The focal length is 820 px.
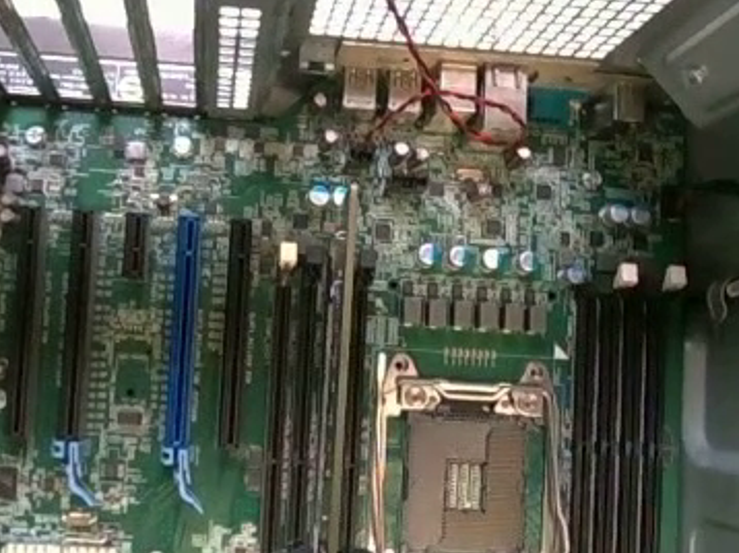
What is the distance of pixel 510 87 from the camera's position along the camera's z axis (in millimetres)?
323

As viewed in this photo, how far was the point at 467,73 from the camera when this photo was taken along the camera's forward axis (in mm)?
322

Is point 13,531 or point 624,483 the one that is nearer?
point 13,531

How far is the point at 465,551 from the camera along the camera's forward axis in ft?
1.052

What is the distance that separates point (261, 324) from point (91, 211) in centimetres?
7.9

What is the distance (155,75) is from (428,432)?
0.171 meters

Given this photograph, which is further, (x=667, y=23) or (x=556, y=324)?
(x=556, y=324)

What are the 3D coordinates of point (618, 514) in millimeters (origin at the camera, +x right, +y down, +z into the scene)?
(100, 97, 336)

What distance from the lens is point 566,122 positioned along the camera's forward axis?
1.172 ft

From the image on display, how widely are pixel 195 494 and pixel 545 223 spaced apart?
0.592 ft

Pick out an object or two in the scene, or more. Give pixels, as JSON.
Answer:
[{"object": "ram", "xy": [341, 366]}]

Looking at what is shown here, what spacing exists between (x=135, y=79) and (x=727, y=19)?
0.194 meters

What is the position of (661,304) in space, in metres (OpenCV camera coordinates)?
(0.118, 0.012, 0.351)

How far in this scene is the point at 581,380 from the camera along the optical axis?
1.111 feet

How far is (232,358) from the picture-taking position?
1.020 feet

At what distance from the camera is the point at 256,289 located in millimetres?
322

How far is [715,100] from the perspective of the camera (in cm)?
30.0
